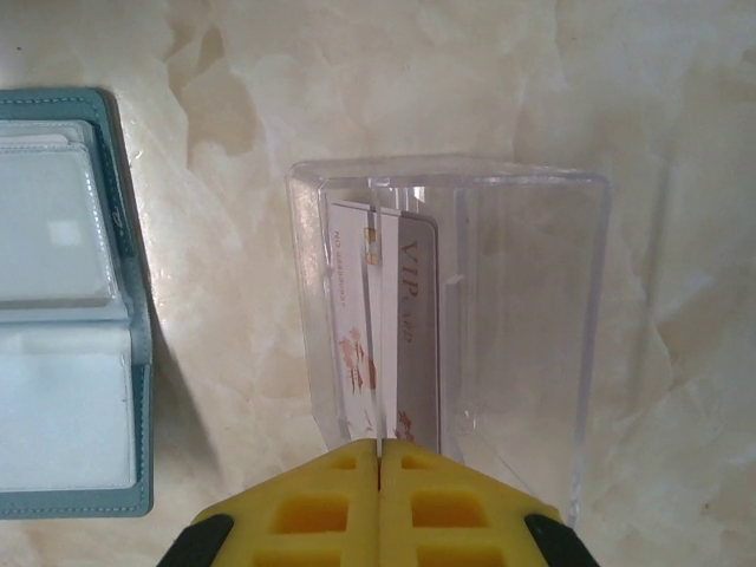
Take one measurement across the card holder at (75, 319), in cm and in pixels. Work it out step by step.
Real size ≈ 15.5 cm
Edge pixels: (76, 89), (76, 516)
Apparent size = 516 - 89 = 427 px
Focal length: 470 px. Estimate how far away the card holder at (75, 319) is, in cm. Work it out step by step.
Depth = focal length × real size / apparent size = 470 × 15.5 / 427 = 17.1 cm
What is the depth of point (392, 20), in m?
0.147
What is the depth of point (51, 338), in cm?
17.4
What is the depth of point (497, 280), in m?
0.174
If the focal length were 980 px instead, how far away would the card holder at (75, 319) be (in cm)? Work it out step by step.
Depth = focal length × real size / apparent size = 980 × 15.5 / 427 = 35.6 cm
